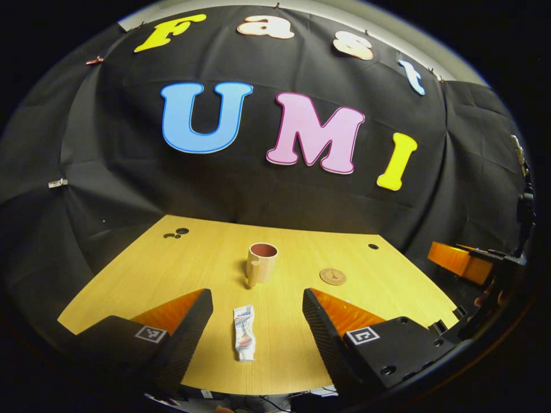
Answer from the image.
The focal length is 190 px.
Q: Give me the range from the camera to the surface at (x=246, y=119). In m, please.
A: 0.565
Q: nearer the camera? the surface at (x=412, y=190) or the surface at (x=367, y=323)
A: surface at (x=367, y=323)
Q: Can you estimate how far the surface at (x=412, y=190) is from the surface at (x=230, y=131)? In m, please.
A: 0.882
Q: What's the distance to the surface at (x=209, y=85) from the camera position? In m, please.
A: 0.481
